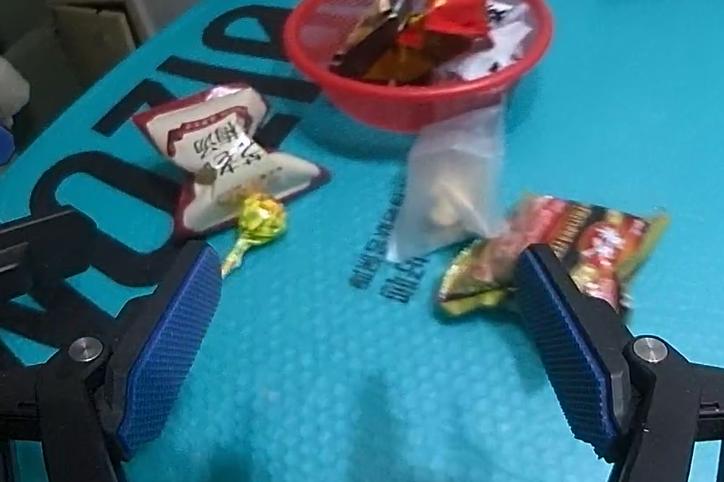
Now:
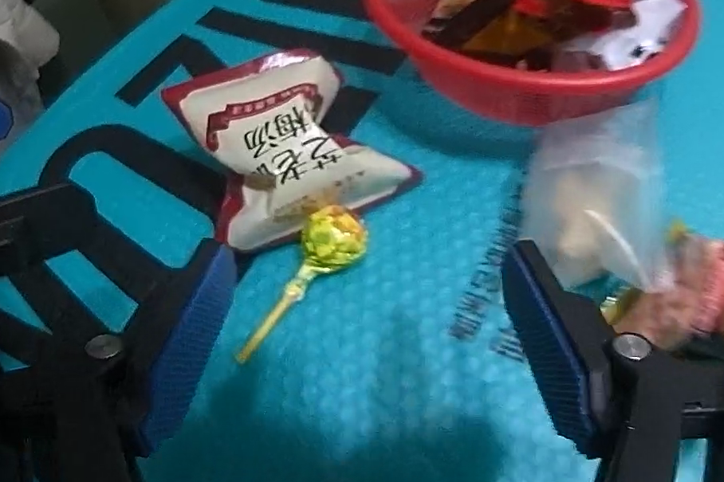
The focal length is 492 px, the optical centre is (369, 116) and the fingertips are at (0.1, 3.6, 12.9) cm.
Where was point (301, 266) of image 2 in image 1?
[238, 240]
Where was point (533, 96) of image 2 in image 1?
[410, 108]
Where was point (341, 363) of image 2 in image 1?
[269, 310]
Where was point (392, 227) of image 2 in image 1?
[307, 212]
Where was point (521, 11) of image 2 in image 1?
[406, 45]
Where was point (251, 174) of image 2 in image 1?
[199, 172]
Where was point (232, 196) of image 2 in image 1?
[186, 192]
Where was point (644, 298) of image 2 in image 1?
[488, 243]
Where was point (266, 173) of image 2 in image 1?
[210, 169]
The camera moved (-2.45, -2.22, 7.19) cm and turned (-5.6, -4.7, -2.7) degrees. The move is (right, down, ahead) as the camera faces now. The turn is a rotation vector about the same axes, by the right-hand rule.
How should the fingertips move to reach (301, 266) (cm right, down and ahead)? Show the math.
In image 1: (238, 240)
Lens distortion: small
Without the rotation = (238, 240) rotated by (5.6, 4.7, 2.7) degrees = (278, 183)
Disparity in y = 183 - 266 = -83 px
Pixels from centre = 183 - 116 = 67 px
Depth = (focal length * move down - pixels from centre * move ahead) / disparity = (492 * (-2.22) - 67 * 7.19) / (-83) = (-1092.24 - 481.73) / (-83) = -1573.97 / (-83) = 19.0 cm
Right of the camera ≈ -2.7 cm
Down from the camera ≈ 6.0 cm
From the fingertips = (right, down, depth) - fingertips = (-2.7, 6.0, 19.0) - (0.1, 3.6, 12.9) = (-2.8, 2.4, 6.1) cm
Between the fingers? no
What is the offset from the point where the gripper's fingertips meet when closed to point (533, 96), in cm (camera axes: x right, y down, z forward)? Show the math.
In image 1: (410, 108)
Lens distortion: too large to triangulate
Estimated depth ≈ 19.0 cm
Right of the camera ≈ 6.6 cm
Down from the camera ≈ -0.8 cm
From the fingertips = (right, down, depth) - fingertips = (6.6, -0.8, 19.0) - (0.1, 3.6, 12.9) = (6.5, -4.4, 6.1) cm
Between the fingers? no
